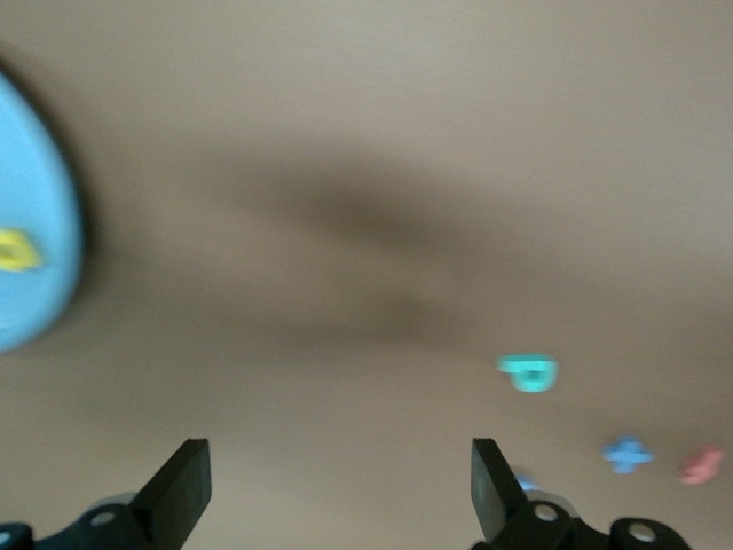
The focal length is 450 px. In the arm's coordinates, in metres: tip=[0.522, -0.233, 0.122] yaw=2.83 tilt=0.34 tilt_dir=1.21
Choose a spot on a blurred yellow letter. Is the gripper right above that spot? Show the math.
Blurred yellow letter: pixel (16, 251)
Where the gripper would land: (356, 296)
Gap right in the picture ≈ -0.197 m
Gap up in the picture ≈ 0.036 m
Picture right, in the arm's axes = (cos(yaw), sin(yaw)) = (cos(2.83), sin(2.83)) = (-0.952, 0.307)
Picture up, in the arm's axes = (-sin(yaw), cos(yaw)) = (-0.307, -0.952)
Move = gap right * picture right + gap up * picture up = -0.197 * (-0.952, 0.307) + 0.036 * (-0.307, -0.952) = (0.176, -0.095) m
Target = tip + move = (0.522, -0.233) + (0.176, -0.095) = (0.698, -0.328) m
Length of the move = sqrt(0.176^2 + (-0.095)^2) = 0.200 m
Lined up (within 0.02 m)? 0.200 >= 0.02, so no
